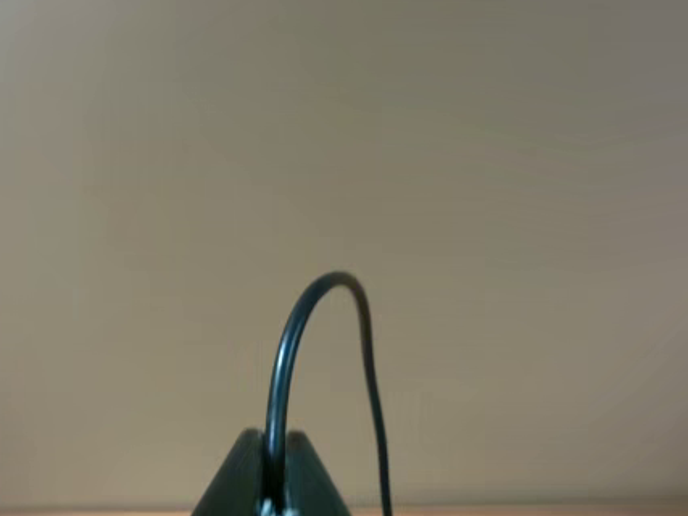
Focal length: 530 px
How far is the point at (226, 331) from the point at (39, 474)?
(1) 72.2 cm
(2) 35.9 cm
2
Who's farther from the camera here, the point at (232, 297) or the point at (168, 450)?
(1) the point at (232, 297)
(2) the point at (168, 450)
2
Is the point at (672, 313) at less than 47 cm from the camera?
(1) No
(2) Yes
1
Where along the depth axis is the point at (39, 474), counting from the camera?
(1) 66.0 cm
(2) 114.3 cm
1
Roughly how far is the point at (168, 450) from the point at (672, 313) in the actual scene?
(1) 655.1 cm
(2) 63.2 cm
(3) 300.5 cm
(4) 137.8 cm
2
